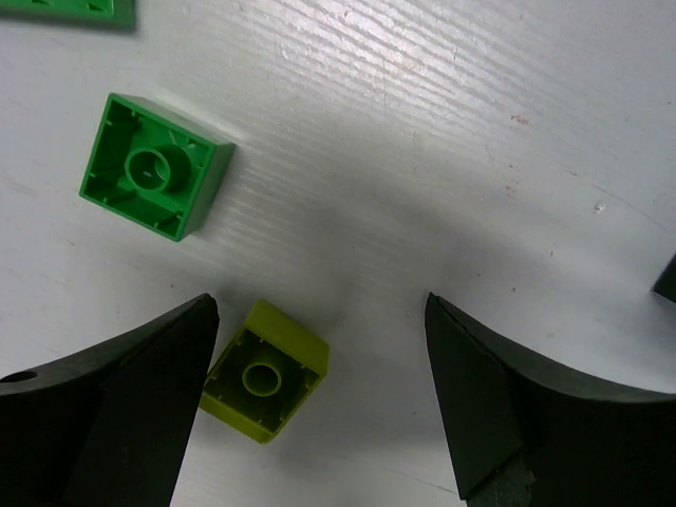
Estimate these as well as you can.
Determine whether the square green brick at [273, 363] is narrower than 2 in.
Yep
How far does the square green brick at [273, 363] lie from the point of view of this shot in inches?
5.4
